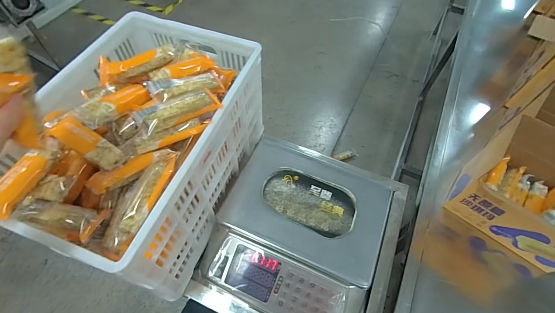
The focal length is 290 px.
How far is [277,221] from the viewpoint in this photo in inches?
23.30

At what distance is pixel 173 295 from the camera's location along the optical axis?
55.3 cm

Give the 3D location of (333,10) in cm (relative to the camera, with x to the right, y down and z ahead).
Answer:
(35.8, -92.7, 187.0)

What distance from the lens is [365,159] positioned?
1382mm

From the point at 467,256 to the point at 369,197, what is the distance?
0.275 m

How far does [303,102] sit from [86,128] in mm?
1281

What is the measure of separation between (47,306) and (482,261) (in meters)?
1.352

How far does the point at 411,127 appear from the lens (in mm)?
1288

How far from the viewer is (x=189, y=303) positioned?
2.000ft

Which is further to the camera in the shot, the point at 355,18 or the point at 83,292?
the point at 355,18

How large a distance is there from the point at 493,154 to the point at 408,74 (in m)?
1.259

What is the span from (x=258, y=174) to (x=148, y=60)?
12.02 inches

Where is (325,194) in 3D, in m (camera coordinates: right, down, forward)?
(0.102, 0.082, 0.628)

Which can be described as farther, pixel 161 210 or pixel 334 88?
pixel 334 88

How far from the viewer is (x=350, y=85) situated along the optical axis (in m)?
1.669

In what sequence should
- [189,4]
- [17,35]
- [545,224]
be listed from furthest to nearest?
[189,4], [17,35], [545,224]

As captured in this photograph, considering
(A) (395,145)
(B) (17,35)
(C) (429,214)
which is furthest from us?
(B) (17,35)

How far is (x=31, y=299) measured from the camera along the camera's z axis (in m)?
1.032

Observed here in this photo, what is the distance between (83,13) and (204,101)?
211.6 centimetres

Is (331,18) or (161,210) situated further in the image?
(331,18)

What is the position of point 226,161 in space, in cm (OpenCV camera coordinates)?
(-10.4, 0.9, 59.7)

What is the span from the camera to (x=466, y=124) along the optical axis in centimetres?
77.5

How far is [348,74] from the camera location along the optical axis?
171.1 cm
